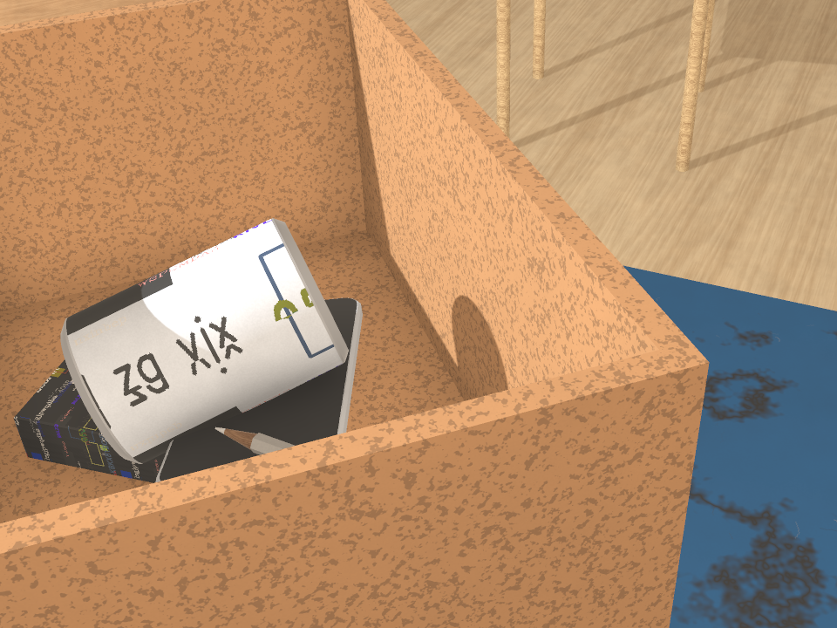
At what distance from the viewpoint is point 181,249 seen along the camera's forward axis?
671 millimetres

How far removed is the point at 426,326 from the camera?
61.1cm

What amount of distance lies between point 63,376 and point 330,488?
11.67 inches

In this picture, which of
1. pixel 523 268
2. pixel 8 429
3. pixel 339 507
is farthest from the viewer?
pixel 8 429

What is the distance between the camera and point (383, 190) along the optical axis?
63.6 cm

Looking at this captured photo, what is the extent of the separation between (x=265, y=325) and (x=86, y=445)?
0.434 feet

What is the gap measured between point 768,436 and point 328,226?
0.993 ft

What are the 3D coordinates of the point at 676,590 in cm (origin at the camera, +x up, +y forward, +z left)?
(-12.1, 47.3, -11.3)

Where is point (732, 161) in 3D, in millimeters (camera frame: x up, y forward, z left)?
(318, 2260, -656)

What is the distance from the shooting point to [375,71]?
0.589 metres

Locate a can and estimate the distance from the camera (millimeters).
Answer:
[201, 342], 457 millimeters

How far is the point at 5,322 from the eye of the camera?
643mm

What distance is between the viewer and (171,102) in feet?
2.019

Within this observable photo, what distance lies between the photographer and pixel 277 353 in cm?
46.5

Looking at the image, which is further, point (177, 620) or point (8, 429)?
point (8, 429)

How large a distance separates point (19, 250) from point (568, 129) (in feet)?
6.222

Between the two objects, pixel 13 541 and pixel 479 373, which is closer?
pixel 13 541

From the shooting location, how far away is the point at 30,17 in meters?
2.927
